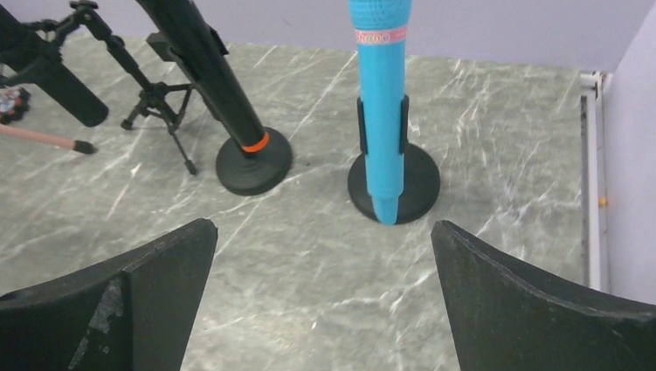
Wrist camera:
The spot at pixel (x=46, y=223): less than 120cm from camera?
Yes
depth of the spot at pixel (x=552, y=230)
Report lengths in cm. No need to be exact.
42cm
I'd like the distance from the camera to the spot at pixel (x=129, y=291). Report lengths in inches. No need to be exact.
4in
